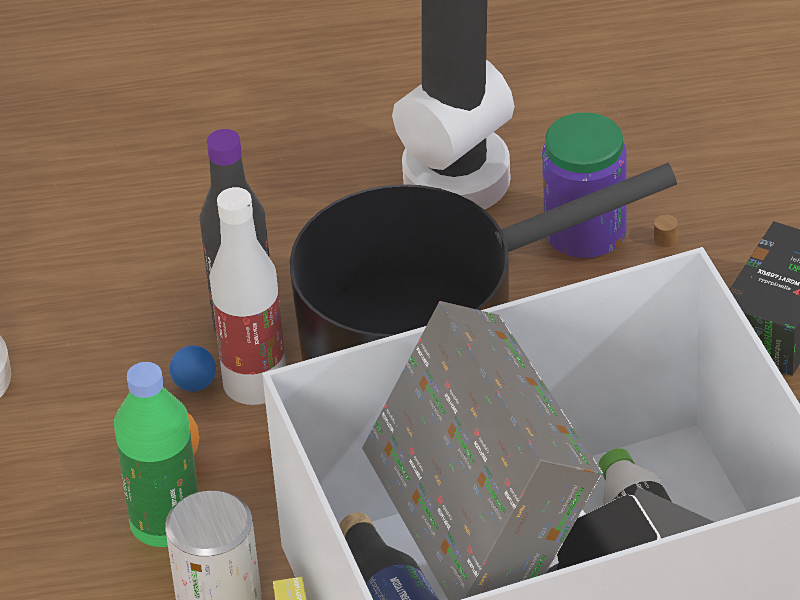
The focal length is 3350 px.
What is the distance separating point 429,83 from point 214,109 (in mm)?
304

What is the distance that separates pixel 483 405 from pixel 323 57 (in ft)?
2.686

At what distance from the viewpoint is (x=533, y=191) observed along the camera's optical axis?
327.2 centimetres

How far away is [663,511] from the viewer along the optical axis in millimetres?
2822

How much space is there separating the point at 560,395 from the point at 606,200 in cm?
21.9

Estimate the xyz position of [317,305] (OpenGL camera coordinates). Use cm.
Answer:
(-7.8, -0.5, -315.4)

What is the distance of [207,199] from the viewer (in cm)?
304.5

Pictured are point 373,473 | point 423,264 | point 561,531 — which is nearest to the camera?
point 561,531

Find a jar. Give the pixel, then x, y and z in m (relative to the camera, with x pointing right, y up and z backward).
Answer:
(581, 172), at (0.169, 0.119, -3.121)

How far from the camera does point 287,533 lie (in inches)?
114.56

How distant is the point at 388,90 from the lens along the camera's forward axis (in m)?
3.390

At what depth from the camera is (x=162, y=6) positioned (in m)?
3.503

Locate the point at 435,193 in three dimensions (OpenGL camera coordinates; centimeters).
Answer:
(3.3, 9.9, -311.4)

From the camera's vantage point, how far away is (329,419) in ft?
9.399

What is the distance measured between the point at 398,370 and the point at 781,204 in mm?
558

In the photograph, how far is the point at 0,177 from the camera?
10.910 feet

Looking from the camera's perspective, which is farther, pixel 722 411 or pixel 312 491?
pixel 722 411

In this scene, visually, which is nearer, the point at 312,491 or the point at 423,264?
the point at 312,491
